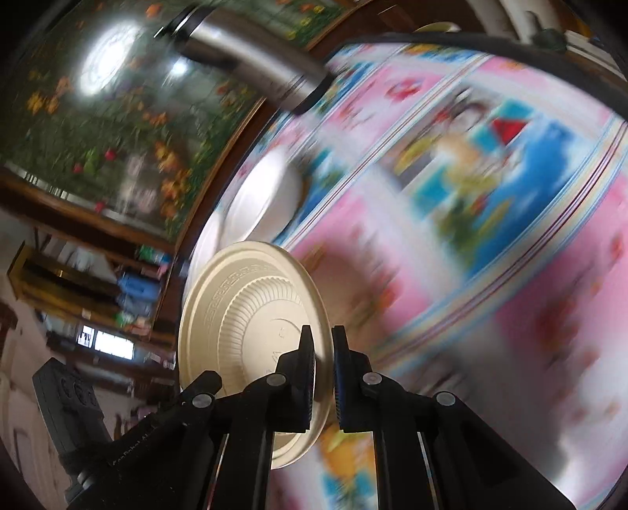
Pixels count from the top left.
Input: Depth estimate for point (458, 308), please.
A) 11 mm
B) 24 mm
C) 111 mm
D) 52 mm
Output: C
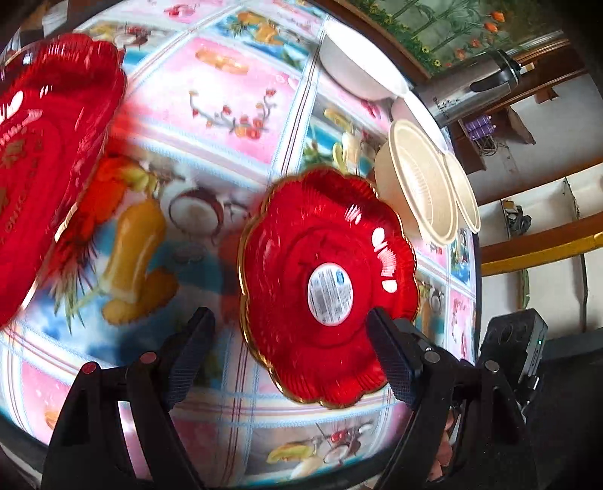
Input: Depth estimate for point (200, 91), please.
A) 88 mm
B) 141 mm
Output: B
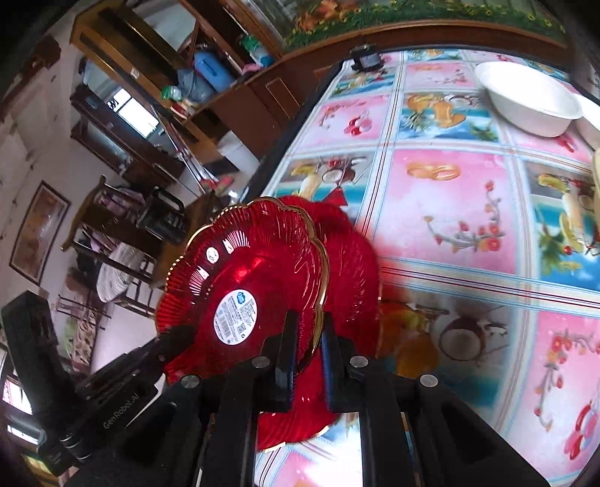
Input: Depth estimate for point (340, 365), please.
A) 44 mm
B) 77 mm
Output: B
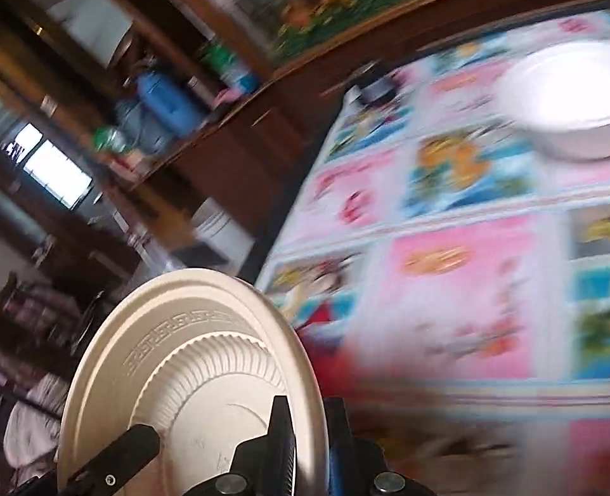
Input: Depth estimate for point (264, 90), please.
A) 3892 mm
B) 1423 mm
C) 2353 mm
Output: B
